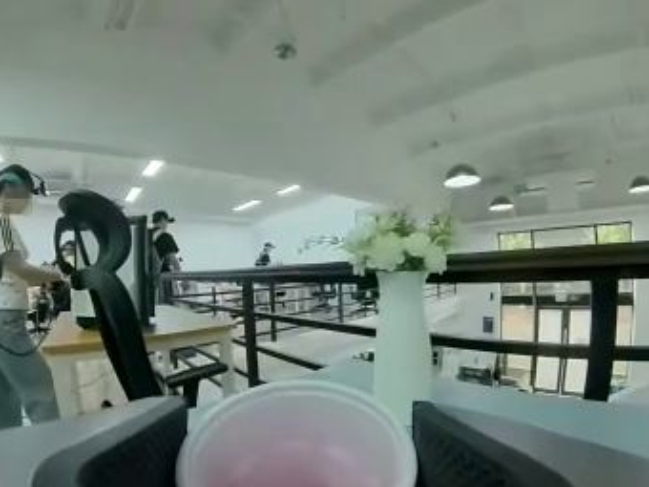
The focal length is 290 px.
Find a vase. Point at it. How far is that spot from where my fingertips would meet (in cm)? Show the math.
Where the fingertips would meet: at (284, 402), depth ≈ 10.7 cm
Vase: at (403, 337), depth ≈ 41.8 cm
Forward = object depth - fingertip depth = 41.8 - 10.7 = 31.1 cm
Right of the fingertips ≈ 16.1 cm
Down from the fingertips ≈ 5.5 cm
Straight-line distance = sqrt(forward^2 + right^2 + down^2) = sqrt(31.1^2 + 16.1^2 + 5.5^2) = 35.4 cm
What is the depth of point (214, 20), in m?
2.414
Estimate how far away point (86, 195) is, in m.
0.459
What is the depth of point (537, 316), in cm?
595.2
